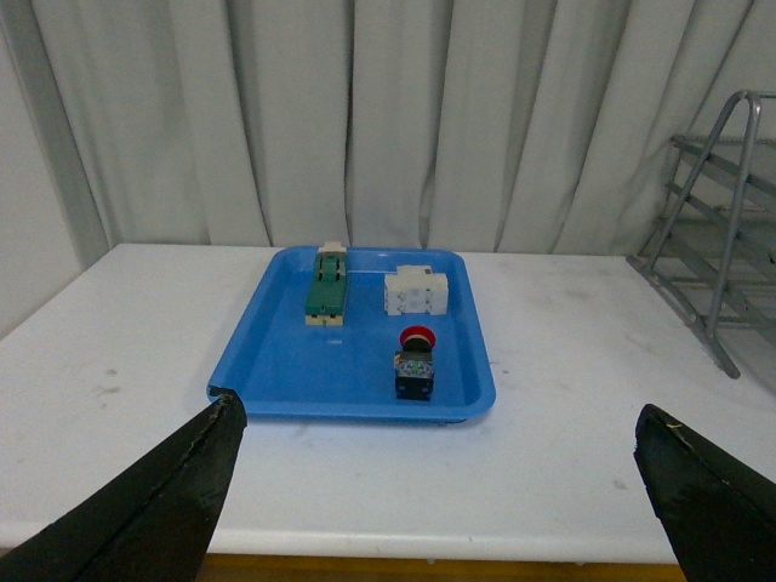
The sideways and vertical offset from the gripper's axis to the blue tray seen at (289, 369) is 0.112 m left and 0.250 m down.
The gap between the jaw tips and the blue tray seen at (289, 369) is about 0.426 m.
